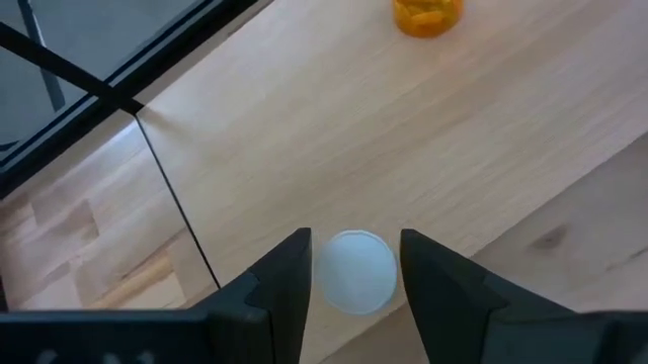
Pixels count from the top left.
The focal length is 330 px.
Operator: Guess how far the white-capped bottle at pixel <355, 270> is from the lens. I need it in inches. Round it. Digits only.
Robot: 4
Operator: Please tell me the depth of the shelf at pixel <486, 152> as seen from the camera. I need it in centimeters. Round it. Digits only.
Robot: 16
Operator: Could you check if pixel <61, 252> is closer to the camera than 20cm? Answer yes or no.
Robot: No
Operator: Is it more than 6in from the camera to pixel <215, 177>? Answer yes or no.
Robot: Yes
